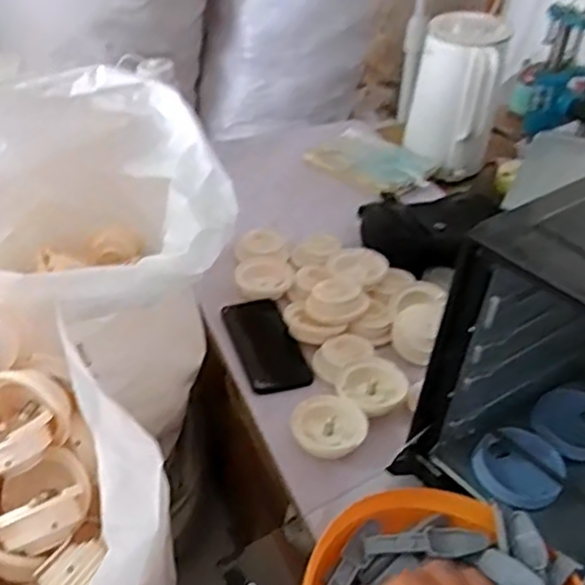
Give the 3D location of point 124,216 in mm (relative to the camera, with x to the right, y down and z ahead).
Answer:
(-224, -100, 904)

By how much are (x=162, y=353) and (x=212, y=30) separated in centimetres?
124.8

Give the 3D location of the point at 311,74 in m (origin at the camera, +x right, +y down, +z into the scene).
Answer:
(0.039, -0.529, 1.775)

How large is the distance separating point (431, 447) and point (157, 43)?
1302mm

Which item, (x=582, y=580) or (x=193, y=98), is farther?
(x=193, y=98)

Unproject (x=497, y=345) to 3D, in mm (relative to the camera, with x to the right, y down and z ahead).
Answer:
(183, 50, 633)

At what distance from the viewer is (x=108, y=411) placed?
0.517m

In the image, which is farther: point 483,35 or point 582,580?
point 483,35

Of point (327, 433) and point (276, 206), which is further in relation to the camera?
point (276, 206)

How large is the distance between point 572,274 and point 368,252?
1.516 feet

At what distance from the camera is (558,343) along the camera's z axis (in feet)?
2.379

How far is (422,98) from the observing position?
1247 millimetres

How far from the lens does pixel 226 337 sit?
87.5 centimetres

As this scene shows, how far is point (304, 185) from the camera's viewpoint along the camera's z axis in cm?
120.3

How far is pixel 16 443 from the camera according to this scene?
495 mm

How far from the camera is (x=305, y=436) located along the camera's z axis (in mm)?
713

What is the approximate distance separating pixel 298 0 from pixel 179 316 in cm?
117.9

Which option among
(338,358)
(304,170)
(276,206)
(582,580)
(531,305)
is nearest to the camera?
(582,580)

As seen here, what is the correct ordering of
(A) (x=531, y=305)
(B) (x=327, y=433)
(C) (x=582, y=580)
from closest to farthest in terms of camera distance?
(C) (x=582, y=580) < (A) (x=531, y=305) < (B) (x=327, y=433)

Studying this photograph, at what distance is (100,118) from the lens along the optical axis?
0.817 m

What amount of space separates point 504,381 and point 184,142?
0.417m

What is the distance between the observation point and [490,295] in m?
0.584
